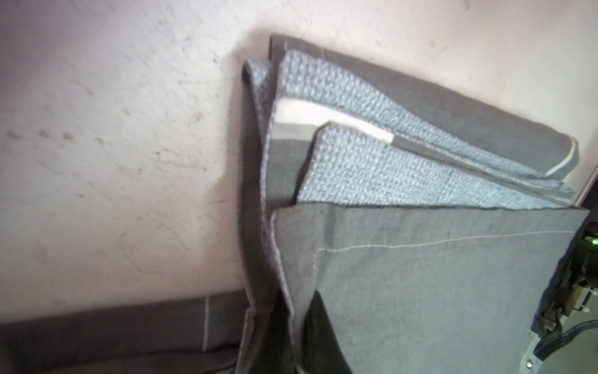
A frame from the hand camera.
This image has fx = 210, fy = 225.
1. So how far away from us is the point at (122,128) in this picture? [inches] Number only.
2.5
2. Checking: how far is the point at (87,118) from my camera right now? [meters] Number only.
0.061
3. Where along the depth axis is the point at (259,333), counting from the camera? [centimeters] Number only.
8.7
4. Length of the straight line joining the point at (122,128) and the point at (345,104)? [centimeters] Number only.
7.5
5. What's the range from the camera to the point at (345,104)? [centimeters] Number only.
8.1
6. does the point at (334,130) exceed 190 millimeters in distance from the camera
No
